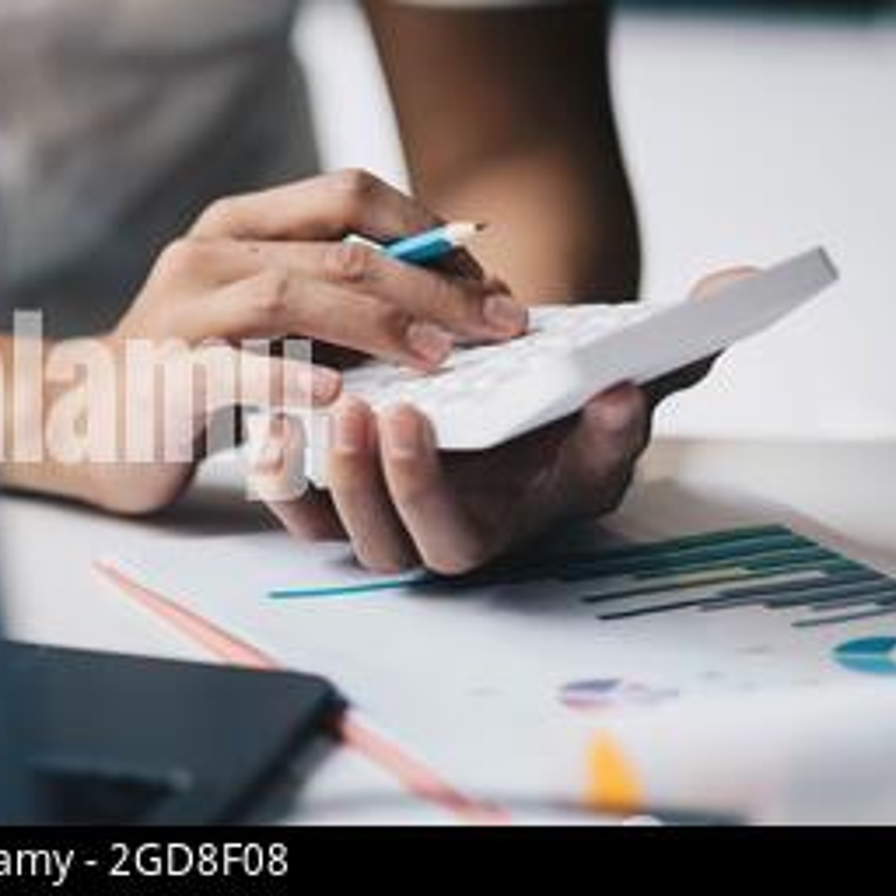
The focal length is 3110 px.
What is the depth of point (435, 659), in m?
0.882
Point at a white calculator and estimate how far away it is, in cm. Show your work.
Pixel: (575, 362)
Opposite edges: (253, 439), (834, 278)
Size in the image = √((834 − 253)² + (439 − 278)²) = 603 px
Actual size ≈ 17.0 cm
Distance from the camera = focal length × actual size ÷ size in the image = 3110 × 17.0 ÷ 603 = 87.7 cm
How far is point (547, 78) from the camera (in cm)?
119.9
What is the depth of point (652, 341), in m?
0.864
